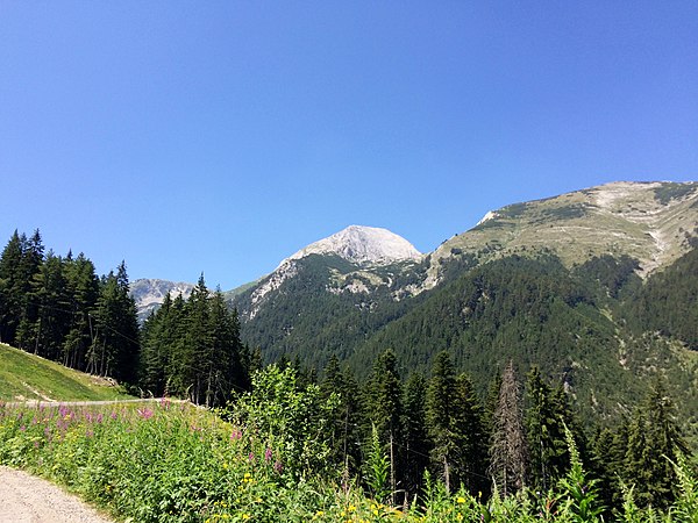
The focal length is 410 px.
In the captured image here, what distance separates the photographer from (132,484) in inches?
355

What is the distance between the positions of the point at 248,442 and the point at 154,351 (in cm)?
6825

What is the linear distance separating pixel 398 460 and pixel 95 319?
50.7 metres

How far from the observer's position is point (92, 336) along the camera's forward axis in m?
66.1

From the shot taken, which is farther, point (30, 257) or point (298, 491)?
point (30, 257)

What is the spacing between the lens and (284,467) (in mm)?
8367

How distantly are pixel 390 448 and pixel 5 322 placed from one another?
6367cm

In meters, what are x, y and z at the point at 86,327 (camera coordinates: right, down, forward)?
(-42.13, 10.56, 66.56)

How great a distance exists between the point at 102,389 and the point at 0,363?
44.9 ft

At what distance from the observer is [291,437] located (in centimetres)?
905

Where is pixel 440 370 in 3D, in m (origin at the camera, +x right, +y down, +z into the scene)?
(10.24, 12.19, 46.47)

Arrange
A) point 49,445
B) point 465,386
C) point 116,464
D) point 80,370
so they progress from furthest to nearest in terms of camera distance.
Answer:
point 80,370, point 465,386, point 49,445, point 116,464

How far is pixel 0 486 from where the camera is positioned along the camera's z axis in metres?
11.2

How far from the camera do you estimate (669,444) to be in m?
37.1

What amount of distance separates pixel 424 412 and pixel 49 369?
46109mm

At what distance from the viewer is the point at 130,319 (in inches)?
2931

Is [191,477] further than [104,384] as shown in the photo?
No

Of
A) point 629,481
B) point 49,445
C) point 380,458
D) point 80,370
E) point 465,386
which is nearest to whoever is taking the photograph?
point 380,458

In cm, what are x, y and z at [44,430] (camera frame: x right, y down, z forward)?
(-1121, 624, 1527)

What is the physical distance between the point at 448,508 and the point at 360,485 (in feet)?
7.08

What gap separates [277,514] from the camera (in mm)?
6910

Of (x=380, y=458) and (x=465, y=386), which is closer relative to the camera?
(x=380, y=458)

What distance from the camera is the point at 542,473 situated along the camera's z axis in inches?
1737
